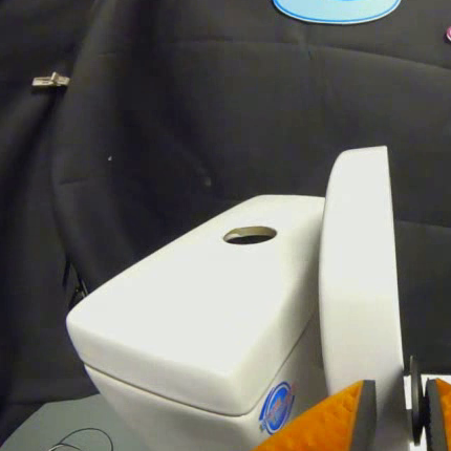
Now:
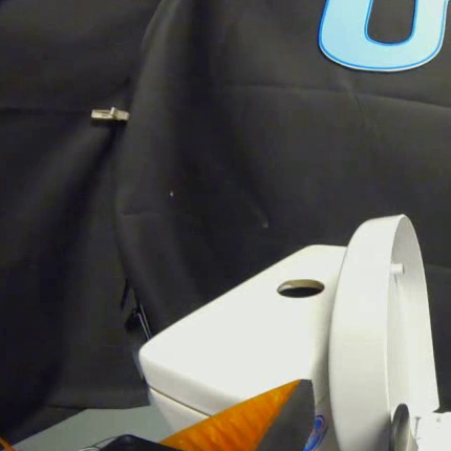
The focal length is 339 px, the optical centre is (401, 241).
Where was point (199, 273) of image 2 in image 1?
[139, 241]
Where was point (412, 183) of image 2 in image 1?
[363, 134]
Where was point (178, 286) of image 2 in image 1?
[119, 258]
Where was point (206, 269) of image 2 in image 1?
[149, 236]
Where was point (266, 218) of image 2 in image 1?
[210, 177]
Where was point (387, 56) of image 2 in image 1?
[343, 9]
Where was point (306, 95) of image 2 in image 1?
[256, 48]
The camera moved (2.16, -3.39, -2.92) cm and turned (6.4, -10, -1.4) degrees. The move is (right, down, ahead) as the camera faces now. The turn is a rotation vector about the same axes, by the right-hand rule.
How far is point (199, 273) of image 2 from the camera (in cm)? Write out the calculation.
Match in image 1: (139, 241)
Lens distortion: too large to triangulate
Depth: about 84.6 cm
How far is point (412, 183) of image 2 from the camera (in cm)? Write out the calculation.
Match in image 1: (363, 134)
Lens distortion: too large to triangulate
Depth: about 74.5 cm
